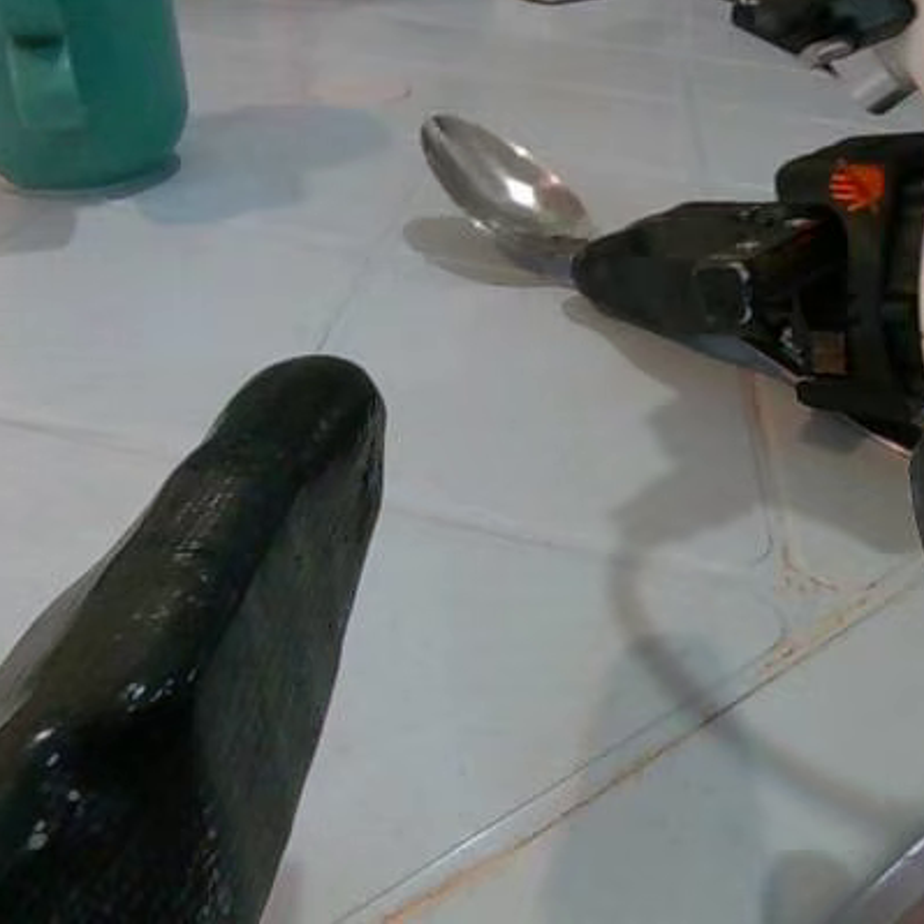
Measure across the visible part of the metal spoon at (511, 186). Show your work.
Real size ≈ 2.7 cm
Edges: (475, 223), (536, 162)
Apparent size = √((536 − 475)² + (223 − 162)²) = 86 px
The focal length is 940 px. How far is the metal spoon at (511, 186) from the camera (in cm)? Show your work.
Depth = focal length × real size / apparent size = 940 × 2.7 / 86 = 29.5 cm
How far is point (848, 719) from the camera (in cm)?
15.9
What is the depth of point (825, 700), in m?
0.162
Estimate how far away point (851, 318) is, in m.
0.207
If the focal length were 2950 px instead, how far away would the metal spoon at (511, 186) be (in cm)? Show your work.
Depth = focal length × real size / apparent size = 2950 × 2.7 / 86 = 92.6 cm
